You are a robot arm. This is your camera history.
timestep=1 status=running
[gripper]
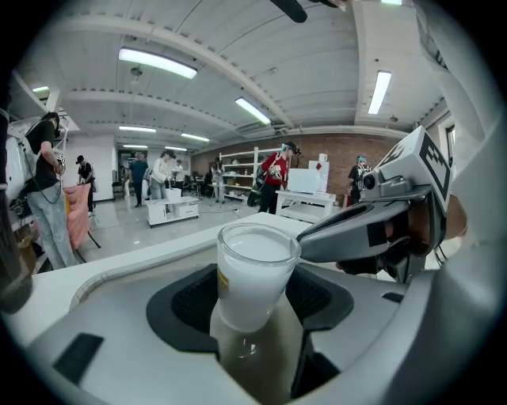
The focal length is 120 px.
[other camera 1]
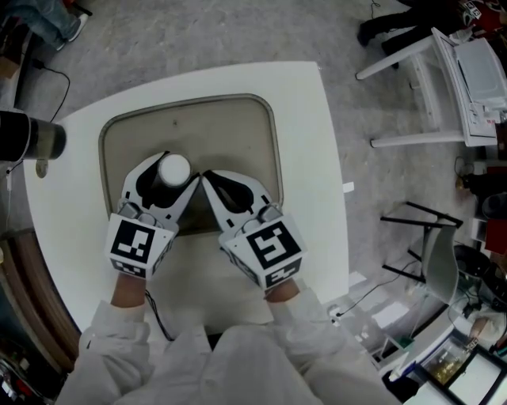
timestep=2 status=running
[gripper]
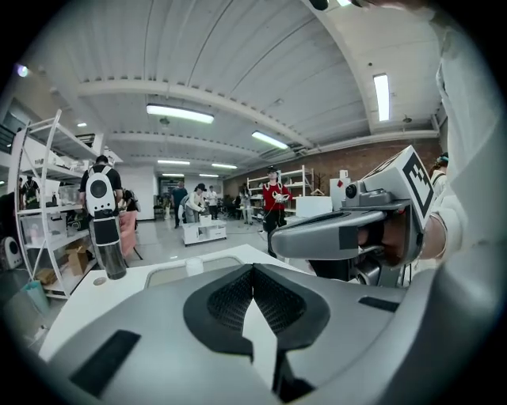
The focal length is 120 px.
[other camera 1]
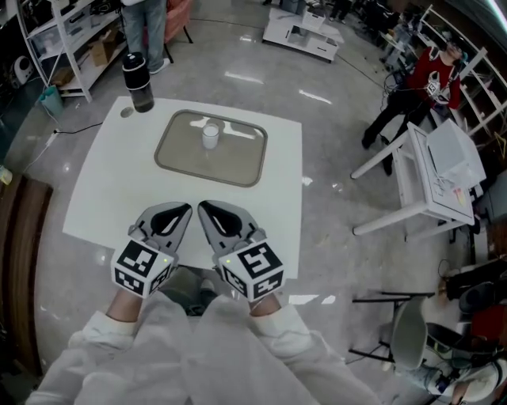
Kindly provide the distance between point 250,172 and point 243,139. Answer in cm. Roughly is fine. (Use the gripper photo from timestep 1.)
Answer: approximately 153 centimetres
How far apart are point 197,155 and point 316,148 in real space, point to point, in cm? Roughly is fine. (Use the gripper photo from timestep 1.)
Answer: approximately 584 centimetres
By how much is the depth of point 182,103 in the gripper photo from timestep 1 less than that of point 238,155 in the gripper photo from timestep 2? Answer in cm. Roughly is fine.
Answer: 245 centimetres
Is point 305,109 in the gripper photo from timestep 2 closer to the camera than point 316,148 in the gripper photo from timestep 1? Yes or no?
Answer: yes
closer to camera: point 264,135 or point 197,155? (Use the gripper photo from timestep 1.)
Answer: point 264,135
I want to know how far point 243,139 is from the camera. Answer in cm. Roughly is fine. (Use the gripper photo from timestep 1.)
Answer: approximately 453 centimetres
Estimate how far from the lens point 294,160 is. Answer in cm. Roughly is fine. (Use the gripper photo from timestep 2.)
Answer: approximately 419 centimetres
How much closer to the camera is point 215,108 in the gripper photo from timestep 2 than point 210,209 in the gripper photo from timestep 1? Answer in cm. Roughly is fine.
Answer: 103 centimetres
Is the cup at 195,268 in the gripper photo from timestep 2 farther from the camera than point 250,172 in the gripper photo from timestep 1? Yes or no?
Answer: no
